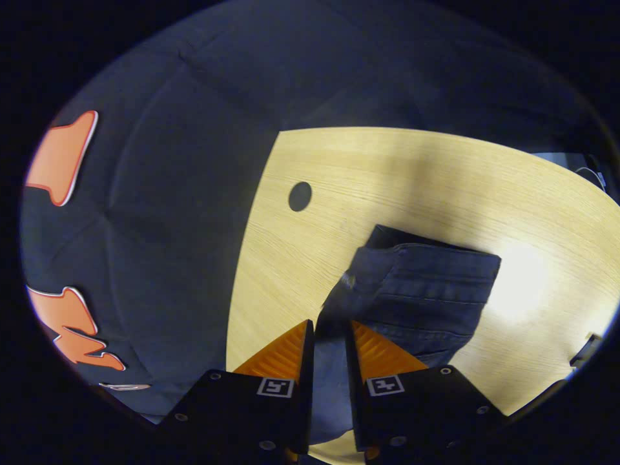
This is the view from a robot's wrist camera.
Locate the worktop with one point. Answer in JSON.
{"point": [360, 168]}
